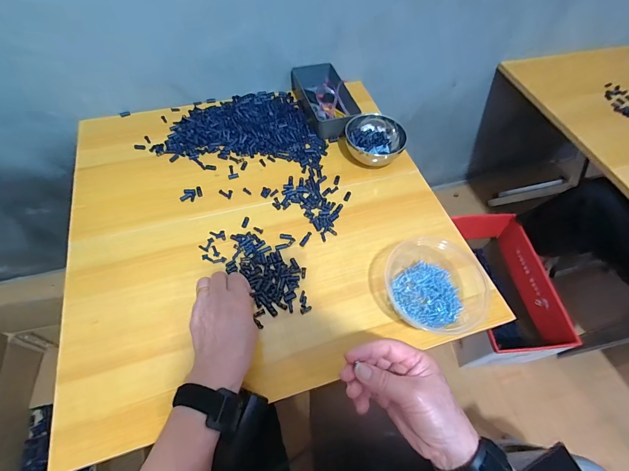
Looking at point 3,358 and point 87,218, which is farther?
point 3,358

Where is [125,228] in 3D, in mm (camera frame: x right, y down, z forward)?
(-294, -10, 503)

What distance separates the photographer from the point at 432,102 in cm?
87.0

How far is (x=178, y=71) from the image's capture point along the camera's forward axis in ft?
2.088

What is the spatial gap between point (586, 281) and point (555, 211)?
25.0cm

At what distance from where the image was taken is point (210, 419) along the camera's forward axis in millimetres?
305

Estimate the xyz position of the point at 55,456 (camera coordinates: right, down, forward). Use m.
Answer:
(-0.273, 0.234, 0.341)

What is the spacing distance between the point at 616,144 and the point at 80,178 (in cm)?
113.0

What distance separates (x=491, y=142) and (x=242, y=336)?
1453 mm

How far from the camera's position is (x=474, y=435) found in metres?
0.305

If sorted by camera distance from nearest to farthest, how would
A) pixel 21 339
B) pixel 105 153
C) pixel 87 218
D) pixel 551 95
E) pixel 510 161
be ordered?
pixel 87 218
pixel 105 153
pixel 21 339
pixel 551 95
pixel 510 161

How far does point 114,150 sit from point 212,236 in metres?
0.268

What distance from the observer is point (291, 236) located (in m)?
0.511

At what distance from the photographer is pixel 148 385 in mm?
391

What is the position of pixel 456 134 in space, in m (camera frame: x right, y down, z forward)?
(0.438, -0.312, 0.997)

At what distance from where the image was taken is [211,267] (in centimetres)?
47.6

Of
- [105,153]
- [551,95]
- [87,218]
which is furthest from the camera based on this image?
[551,95]

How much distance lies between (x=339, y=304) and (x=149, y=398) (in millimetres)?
263

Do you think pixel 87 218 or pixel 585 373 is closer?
pixel 87 218

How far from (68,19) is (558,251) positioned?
1151 millimetres

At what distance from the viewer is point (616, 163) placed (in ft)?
2.517

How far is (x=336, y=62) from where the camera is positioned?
70.5 cm

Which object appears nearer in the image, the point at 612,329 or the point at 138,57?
the point at 138,57
